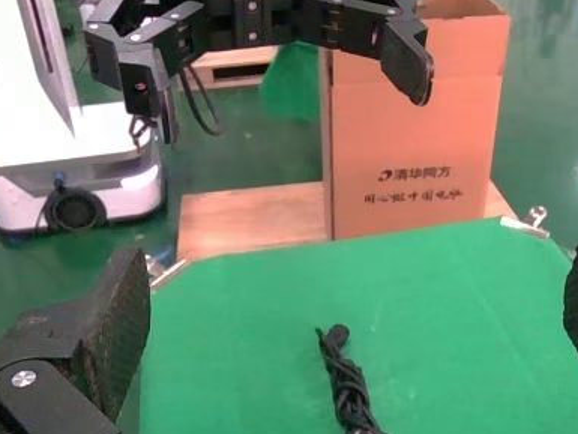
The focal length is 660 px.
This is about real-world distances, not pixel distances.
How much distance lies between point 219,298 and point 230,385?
0.151 meters

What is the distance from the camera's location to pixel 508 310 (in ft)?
2.544

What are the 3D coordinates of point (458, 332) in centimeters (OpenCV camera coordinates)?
(19.8, 13.5, 75.2)

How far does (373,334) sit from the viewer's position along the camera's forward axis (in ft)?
2.486

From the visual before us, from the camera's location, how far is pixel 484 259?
86.5 cm

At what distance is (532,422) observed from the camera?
63.7cm

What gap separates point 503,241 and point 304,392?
37.7 centimetres

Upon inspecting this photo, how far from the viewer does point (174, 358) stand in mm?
750

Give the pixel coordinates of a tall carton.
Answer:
(416, 113)

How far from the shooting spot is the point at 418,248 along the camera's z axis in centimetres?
89.1

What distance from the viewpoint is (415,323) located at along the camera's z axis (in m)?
0.769

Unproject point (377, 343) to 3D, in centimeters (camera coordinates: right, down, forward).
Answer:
(10.2, 14.5, 74.5)

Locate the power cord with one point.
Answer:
(350, 395)

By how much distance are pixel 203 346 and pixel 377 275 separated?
0.798ft

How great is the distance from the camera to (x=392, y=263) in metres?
0.868

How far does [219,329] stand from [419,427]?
0.265 m
